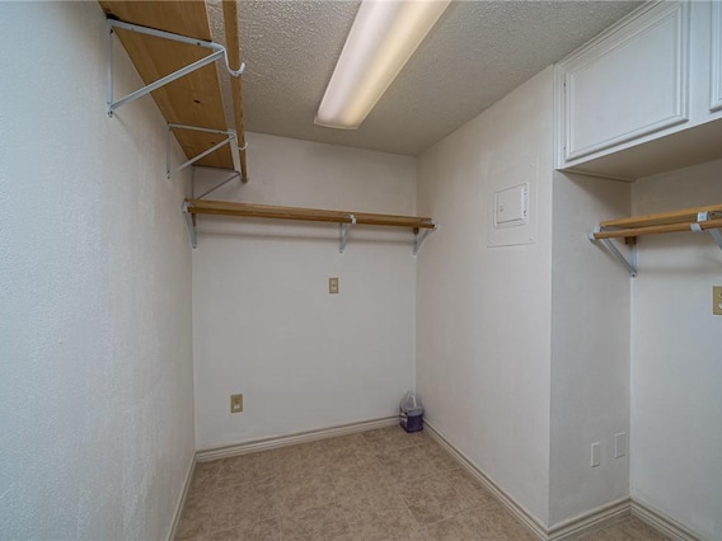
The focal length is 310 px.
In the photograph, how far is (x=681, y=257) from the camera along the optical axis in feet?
4.81

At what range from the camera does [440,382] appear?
7.89ft

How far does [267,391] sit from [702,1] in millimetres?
2945

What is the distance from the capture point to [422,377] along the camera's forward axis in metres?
2.66

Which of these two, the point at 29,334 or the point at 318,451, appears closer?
the point at 29,334

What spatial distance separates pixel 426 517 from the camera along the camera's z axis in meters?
1.69

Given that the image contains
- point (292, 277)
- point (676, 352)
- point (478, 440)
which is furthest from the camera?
point (292, 277)

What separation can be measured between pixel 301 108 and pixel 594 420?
2467 millimetres

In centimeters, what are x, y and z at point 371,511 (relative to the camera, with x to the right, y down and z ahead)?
(7, 135, 175)

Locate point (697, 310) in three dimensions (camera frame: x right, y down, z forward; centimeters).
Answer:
(161, 19, 141)

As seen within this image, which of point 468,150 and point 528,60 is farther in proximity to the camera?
point 468,150

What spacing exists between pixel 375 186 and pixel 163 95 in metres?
1.68

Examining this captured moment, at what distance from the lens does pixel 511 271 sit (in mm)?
1738

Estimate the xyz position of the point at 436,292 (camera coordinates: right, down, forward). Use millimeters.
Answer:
(614, 178, 2465)

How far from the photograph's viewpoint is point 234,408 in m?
2.31

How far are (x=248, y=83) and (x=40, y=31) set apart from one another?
122 cm

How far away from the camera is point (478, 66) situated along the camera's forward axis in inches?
60.8

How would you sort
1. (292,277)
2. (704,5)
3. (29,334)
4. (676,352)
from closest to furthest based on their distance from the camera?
(29,334)
(704,5)
(676,352)
(292,277)

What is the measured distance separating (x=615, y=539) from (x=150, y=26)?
284cm

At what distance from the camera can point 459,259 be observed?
219 cm

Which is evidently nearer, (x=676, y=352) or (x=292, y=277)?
(x=676, y=352)

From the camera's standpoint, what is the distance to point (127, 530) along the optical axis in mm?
1036

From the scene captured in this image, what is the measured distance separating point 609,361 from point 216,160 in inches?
104
